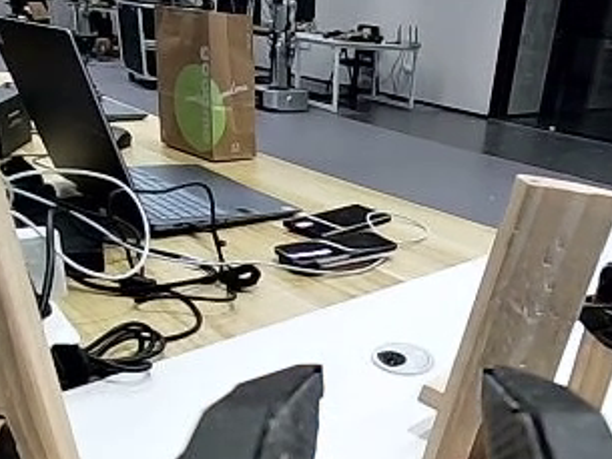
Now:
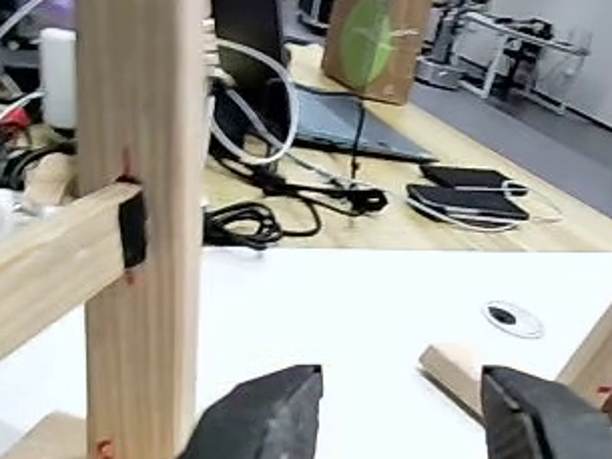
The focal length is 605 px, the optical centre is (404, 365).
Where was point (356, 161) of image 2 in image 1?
[220, 237]
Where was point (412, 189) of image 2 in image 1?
[280, 251]
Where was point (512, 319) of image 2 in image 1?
[402, 359]
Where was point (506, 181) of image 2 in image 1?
[369, 212]
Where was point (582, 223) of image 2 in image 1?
[448, 234]
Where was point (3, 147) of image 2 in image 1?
out of view
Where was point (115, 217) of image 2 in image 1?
out of view
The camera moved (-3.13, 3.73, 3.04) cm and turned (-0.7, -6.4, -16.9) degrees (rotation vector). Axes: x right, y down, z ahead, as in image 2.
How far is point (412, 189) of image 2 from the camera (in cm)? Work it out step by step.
In image 1: (280, 251)
Lens distortion: small
Corrected for the turn = (280, 251) rotated by (0.7, 6.4, 16.9) degrees = (387, 224)
Disparity in y = 224 - 189 = 35 px
Pixels from centre = 224 - 365 = -141 px
Depth = (focal length * move down - pixels from centre * move ahead) / disparity = (605 * 3.73 - (-141) * 3.04) / 35 = (2256.65 - (-428.64)) / 35 = 2685.29 / 35 = 76.7 cm
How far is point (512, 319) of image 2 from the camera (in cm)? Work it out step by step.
In image 1: (402, 359)
Lens distortion: small
Corrected for the turn = (402, 359) rotated by (0.7, 6.4, 16.9) degrees = (472, 361)
Disparity in y = 361 - 319 = 42 px
Pixels from centre = 361 - 365 = -4 px
Depth = (focal length * move down - pixels from centre * move ahead) / disparity = (605 * 3.73 - (-4) * 3.04) / 42 = (2256.65 - (-12.16)) / 42 = 2268.81 / 42 = 54.0 cm
